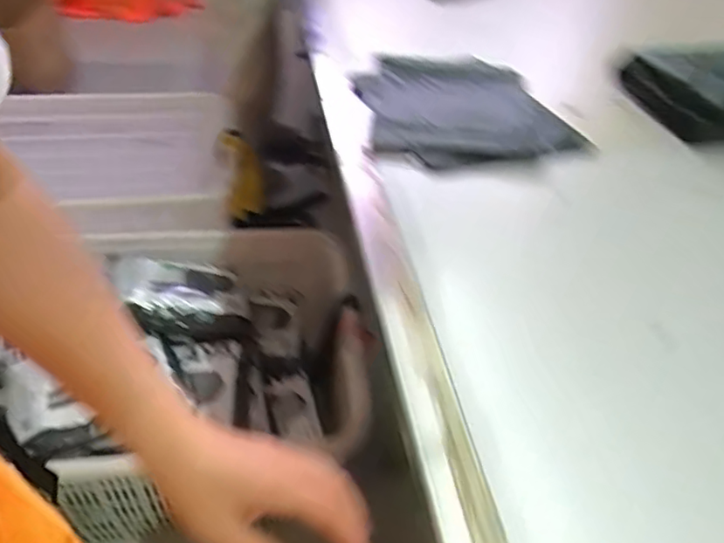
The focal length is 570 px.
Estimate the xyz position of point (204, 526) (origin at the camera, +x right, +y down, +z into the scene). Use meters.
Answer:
(-0.095, 0.154, 0.348)

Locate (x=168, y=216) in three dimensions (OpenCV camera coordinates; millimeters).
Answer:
(-508, -144, 1525)

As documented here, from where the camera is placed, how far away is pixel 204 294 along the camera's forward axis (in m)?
1.18

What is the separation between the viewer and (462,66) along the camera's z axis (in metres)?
1.04

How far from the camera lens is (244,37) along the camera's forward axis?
1.58 meters

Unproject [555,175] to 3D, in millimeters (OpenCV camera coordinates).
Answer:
(277, -139, 816)

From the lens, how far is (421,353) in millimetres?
545

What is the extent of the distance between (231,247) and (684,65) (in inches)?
42.95

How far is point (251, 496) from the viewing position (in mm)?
351

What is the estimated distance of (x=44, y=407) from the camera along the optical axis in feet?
3.08

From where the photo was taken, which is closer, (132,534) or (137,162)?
(132,534)

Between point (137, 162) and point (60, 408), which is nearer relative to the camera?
point (60, 408)

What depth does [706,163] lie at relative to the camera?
838 millimetres

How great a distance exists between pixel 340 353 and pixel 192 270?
36.8 cm

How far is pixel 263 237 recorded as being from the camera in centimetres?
146.7

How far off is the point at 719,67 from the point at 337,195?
1.24 metres

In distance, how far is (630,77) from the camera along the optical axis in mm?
1025

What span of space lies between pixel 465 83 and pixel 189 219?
2.734 feet

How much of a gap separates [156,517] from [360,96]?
0.87 metres

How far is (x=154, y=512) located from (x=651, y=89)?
1.19 m

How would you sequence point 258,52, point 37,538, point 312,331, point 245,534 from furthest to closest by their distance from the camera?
point 258,52 → point 312,331 → point 37,538 → point 245,534

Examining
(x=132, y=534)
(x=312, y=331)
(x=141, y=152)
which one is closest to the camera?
(x=132, y=534)
